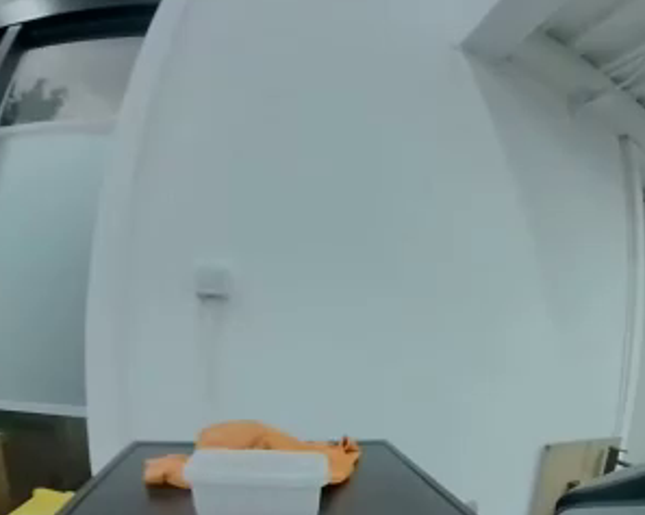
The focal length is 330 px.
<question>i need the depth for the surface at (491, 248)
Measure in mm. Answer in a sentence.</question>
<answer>I'd estimate 1185 millimeters.</answer>
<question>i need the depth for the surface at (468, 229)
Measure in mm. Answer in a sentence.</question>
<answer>I'd estimate 1177 millimeters.</answer>
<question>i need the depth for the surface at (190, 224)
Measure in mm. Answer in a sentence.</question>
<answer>I'd estimate 1016 millimeters.</answer>
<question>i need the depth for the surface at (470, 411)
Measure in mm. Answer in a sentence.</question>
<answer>I'd estimate 1027 millimeters.</answer>
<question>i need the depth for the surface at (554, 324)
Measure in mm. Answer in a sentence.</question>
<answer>I'd estimate 1185 millimeters.</answer>
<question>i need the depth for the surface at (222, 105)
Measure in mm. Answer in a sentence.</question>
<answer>I'd estimate 1113 millimeters.</answer>
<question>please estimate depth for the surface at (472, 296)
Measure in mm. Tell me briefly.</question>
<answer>Somewhere near 1123 millimeters.</answer>
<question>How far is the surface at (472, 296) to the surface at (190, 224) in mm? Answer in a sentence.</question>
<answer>The distance is about 973 millimeters.</answer>
